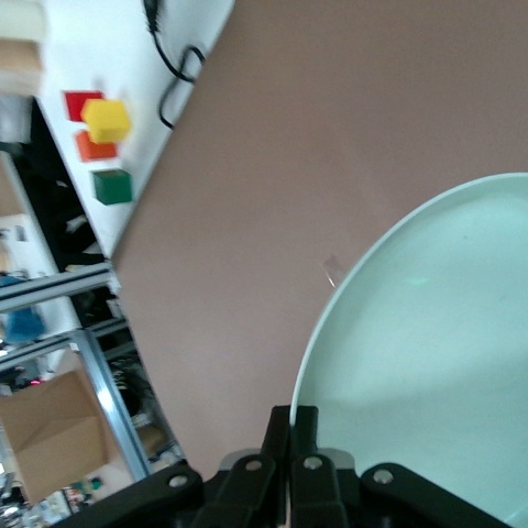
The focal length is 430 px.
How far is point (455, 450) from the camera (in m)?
0.180
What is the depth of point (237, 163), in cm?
48.2
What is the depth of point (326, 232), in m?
0.411
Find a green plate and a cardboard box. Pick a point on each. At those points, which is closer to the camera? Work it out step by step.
Green plate: pixel (485, 342), depth: about 17.3 cm
Cardboard box: pixel (55, 436), depth: about 144.3 cm
Compare the depths: 17.3 < 144.3
Closer to the camera: green plate
